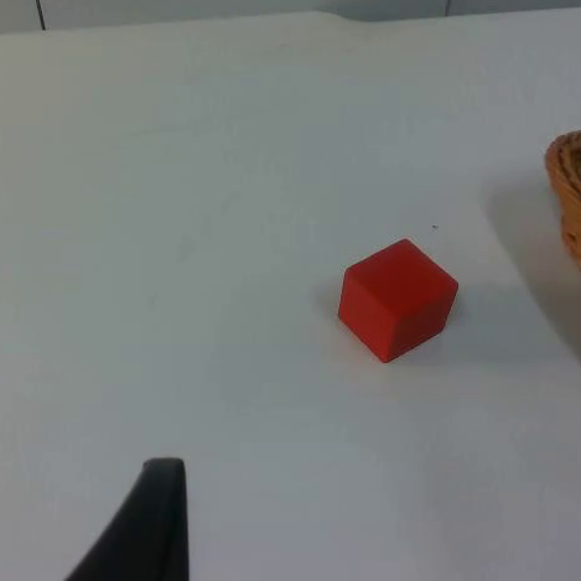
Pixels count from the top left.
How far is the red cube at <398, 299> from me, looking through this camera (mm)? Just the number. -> 450
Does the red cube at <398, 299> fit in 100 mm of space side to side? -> Yes.
